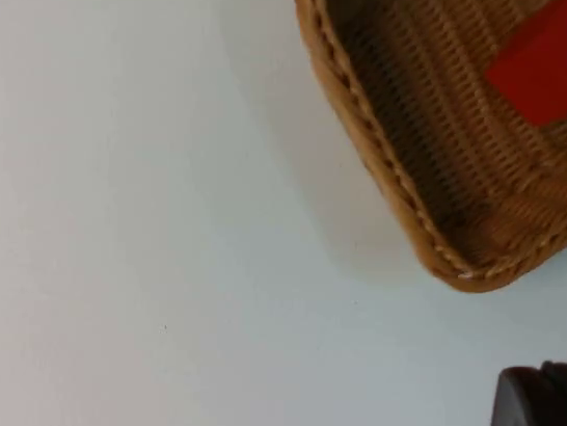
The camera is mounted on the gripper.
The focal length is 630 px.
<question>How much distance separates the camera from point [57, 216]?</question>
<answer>35.5 centimeters</answer>
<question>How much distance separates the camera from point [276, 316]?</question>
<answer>37.4 centimeters</answer>
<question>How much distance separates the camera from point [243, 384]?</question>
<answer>36.7 centimeters</answer>
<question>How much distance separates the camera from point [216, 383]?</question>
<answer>36.4 centimeters</answer>
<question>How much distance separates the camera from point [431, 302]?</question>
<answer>39.5 centimeters</answer>
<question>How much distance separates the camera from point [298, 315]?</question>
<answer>37.7 centimeters</answer>
